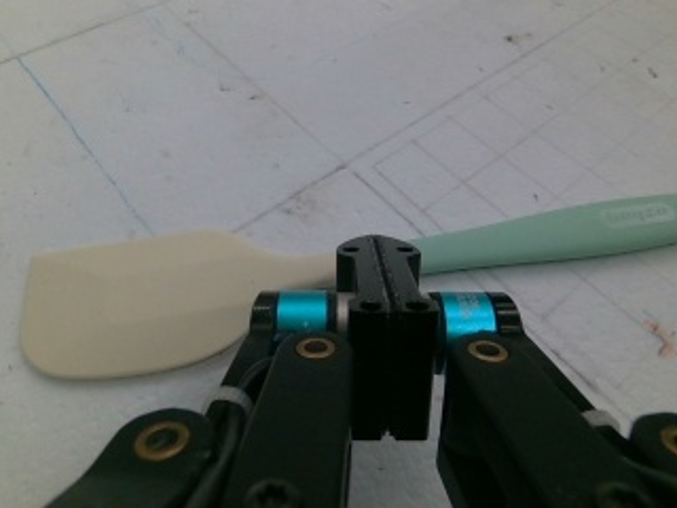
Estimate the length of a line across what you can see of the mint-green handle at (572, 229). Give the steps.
Real size ≈ 1.5 cm
Opposite edges: (570, 209), (577, 257)
Size in pixels = √((577 - 570)² + (257 - 209)²) = 49 px
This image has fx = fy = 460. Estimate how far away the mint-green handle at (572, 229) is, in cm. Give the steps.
Depth = focal length × real size / size in pixels = 460 × 1.5 / 49 = 14.1 cm
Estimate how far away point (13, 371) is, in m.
0.115
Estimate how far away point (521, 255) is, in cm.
13.5
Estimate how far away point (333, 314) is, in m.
0.082
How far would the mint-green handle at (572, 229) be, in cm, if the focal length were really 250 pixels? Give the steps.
Depth = focal length × real size / size in pixels = 250 × 1.5 / 49 = 7.7 cm
